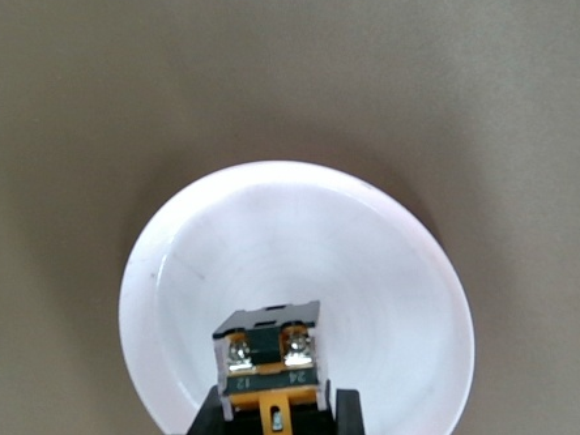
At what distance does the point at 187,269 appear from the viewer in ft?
0.908

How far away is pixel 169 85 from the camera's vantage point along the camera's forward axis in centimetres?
26.4

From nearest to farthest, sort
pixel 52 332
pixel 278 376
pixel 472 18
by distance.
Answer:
pixel 278 376 → pixel 472 18 → pixel 52 332

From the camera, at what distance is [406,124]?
23.7 centimetres

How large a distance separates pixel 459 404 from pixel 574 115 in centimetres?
14.4

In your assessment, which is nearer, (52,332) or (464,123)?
(464,123)

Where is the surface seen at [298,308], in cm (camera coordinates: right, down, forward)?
(0.3, 2.9, 15.9)

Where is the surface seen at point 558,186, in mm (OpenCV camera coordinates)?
(123, -14, 224)

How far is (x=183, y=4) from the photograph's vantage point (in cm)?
25.4

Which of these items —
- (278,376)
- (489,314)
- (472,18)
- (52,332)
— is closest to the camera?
(278,376)

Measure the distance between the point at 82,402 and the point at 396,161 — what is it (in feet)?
0.806

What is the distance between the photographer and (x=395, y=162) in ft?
0.792

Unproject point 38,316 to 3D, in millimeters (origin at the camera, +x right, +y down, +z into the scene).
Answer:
(-154, 61, 317)

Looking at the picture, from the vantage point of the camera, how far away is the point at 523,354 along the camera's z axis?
9.54 inches

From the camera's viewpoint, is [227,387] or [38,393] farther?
[38,393]

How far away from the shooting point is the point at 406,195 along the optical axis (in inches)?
9.57

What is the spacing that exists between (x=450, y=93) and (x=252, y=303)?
0.145 m

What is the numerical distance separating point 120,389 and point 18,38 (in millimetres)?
208

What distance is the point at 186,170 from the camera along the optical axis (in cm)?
27.1

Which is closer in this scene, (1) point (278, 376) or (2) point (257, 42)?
(1) point (278, 376)

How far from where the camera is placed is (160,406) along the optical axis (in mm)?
288

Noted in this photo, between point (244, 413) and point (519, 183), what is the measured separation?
16.3 cm

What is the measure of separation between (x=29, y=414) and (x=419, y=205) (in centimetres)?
28.6
